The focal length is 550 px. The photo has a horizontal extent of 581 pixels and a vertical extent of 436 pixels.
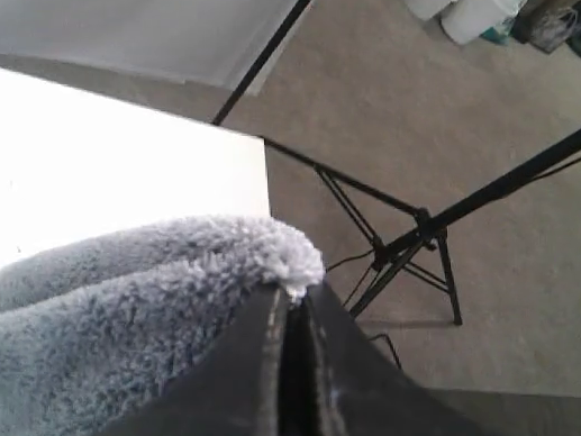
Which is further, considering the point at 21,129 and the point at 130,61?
the point at 130,61

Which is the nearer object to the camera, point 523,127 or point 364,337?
point 364,337

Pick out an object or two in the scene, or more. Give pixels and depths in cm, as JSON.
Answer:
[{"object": "grey towel", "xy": [130, 330], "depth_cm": 11.6}]

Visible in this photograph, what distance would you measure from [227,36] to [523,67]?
2.107 m

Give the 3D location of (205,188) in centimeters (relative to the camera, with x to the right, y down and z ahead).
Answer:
(-10.0, -3.5, 64.4)

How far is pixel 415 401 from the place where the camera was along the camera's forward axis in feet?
0.235

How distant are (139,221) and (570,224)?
86.84 inches

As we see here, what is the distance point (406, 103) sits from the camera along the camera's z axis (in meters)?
2.081

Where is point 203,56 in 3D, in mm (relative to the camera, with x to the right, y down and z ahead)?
(-208, -387, 1316)

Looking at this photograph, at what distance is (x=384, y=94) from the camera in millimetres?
2031

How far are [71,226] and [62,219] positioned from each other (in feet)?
0.035

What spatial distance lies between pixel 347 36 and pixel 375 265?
44.48 inches

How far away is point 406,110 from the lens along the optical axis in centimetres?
205.8

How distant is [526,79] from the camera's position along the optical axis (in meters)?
2.799

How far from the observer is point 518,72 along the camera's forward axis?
278.8cm

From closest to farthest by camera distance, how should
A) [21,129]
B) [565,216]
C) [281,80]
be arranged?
[21,129]
[281,80]
[565,216]

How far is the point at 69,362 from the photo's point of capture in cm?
12.0

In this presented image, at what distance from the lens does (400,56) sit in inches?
88.01
